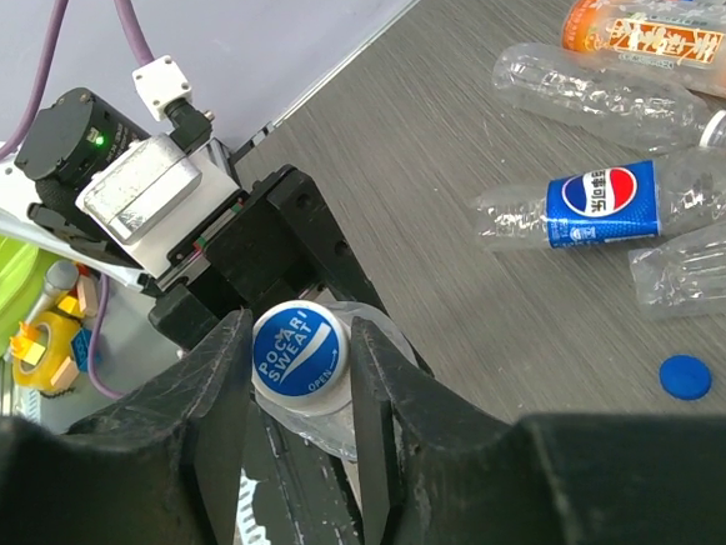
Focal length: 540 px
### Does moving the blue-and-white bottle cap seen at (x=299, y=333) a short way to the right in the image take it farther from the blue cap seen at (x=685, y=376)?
no

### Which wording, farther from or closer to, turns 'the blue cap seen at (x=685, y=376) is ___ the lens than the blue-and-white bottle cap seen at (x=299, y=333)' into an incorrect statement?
closer to

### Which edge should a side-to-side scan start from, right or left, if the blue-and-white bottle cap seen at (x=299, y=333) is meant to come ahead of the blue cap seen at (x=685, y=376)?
left

